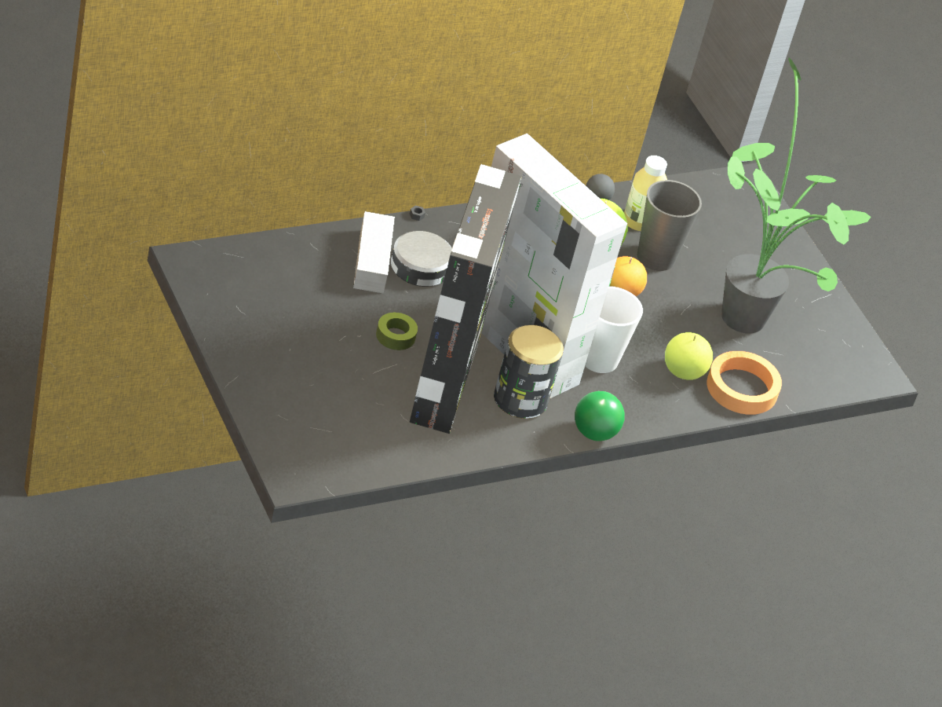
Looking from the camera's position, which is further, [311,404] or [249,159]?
[249,159]

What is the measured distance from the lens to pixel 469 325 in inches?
143.53

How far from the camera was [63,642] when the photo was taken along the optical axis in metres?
4.49

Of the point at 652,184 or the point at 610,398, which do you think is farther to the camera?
the point at 652,184

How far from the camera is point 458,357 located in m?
3.69

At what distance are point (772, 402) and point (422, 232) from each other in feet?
1.78

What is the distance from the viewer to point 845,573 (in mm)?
4913

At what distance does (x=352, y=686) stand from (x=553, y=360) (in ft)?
3.20

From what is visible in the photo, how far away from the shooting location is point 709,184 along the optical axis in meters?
4.26

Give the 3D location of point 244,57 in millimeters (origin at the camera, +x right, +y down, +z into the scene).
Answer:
(-332, -434, 4195)

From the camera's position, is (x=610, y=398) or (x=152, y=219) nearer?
(x=610, y=398)

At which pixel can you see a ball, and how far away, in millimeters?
(601, 186), 4150 millimeters

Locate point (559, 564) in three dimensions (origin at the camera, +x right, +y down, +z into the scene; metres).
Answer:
(0.148, 0.354, 4.804)

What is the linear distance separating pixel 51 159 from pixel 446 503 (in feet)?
3.48

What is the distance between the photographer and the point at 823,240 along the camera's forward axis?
555.5cm

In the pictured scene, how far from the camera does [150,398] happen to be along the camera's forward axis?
15.223 feet

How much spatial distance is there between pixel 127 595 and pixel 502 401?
101.8 centimetres

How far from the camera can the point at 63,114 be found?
5.40 meters
